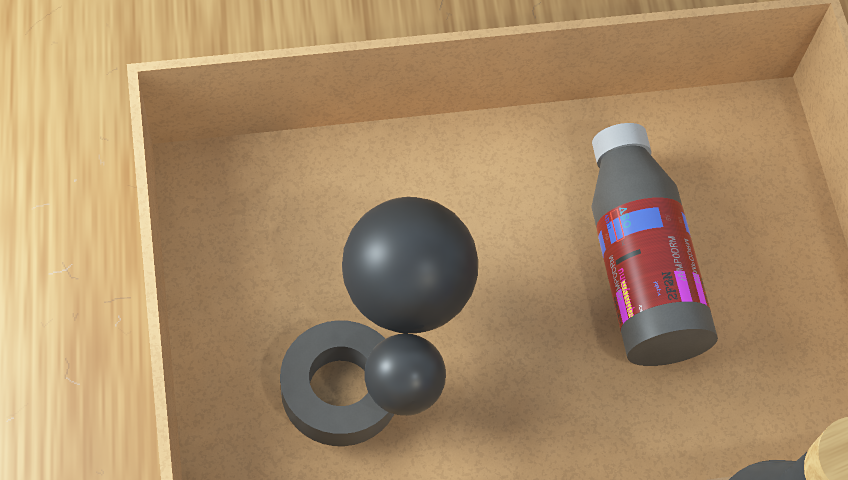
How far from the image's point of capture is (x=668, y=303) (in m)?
0.730

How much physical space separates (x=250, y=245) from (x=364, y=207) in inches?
2.57

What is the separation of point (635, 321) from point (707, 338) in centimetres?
3.8

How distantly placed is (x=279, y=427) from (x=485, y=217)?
163mm

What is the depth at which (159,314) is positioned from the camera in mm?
691

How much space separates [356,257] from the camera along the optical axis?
0.695m

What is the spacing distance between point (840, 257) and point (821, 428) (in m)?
0.102

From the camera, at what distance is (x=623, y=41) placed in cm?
79.0

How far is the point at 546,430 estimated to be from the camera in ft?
2.446

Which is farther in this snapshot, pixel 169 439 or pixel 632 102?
pixel 632 102

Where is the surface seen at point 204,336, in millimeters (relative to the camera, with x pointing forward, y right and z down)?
(757, -113, 50)

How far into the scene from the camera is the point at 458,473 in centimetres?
73.2

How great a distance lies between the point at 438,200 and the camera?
2.631ft

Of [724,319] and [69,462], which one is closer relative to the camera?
[69,462]

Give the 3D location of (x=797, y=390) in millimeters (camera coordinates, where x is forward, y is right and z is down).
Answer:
(764, 195, 78)

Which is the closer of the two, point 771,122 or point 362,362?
point 362,362

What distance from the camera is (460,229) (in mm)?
700
